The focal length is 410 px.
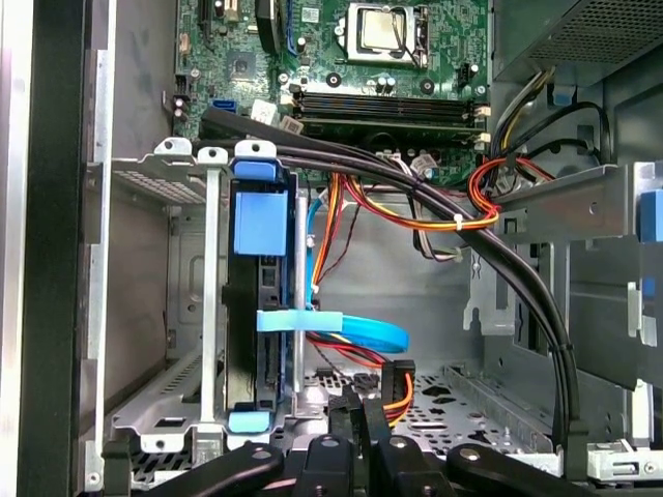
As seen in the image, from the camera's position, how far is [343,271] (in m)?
0.332

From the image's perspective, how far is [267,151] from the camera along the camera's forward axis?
17.2 centimetres

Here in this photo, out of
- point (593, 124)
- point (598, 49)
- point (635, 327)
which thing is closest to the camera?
point (635, 327)

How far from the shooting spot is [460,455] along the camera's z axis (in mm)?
104

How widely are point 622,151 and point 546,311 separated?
7.87 inches

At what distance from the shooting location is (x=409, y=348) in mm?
335

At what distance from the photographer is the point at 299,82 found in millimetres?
315

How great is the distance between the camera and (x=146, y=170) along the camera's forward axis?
0.189 m

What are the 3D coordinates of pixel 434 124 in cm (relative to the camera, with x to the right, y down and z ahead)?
(8.1, -10.1, 32.1)

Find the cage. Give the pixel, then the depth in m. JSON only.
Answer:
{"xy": [186, 311], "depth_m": 0.318}

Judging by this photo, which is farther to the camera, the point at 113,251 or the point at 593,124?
the point at 593,124

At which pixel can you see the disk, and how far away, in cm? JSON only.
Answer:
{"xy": [241, 300], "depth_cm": 17.5}

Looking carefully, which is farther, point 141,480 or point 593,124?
point 593,124

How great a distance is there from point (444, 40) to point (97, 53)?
0.265 metres

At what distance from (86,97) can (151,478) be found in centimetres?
14.8

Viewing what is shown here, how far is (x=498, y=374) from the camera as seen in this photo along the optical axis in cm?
30.4

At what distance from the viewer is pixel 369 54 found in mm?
315

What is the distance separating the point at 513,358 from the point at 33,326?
0.275m

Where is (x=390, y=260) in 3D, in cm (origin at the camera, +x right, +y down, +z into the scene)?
(4.7, 0.6, 33.6)
